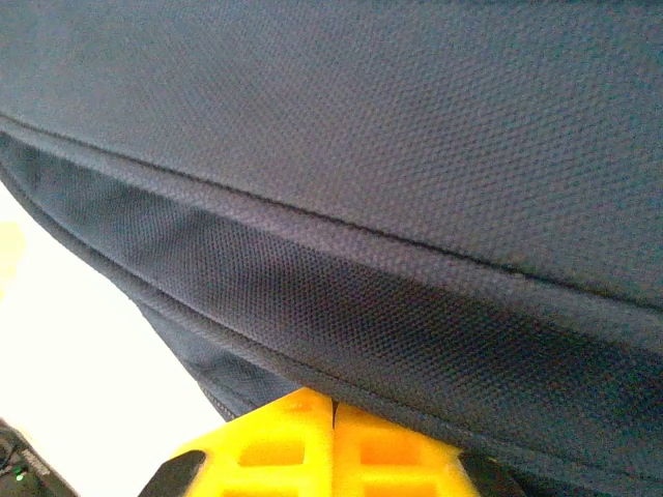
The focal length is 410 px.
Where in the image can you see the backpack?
(394, 207)

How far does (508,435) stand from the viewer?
6.4cm

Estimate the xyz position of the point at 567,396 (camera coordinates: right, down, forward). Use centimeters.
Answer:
(3.7, 2.3, 6.3)

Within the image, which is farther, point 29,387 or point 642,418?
point 29,387

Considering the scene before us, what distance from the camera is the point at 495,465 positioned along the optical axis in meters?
0.06

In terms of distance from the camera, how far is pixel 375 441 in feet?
0.23

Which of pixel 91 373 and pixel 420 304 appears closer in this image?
pixel 420 304

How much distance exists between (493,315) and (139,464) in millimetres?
337

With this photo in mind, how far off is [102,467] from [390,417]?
1.224 ft

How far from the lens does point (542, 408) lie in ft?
0.21

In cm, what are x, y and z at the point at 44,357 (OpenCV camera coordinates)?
(-26.1, 9.9, 36.2)

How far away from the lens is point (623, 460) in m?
0.06

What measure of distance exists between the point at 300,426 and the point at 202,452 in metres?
0.02

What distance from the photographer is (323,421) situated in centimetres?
7.3

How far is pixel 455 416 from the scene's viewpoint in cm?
6.7

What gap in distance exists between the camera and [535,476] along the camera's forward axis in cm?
6.4

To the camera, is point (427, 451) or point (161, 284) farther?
point (161, 284)

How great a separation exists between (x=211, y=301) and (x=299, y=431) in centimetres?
3.3
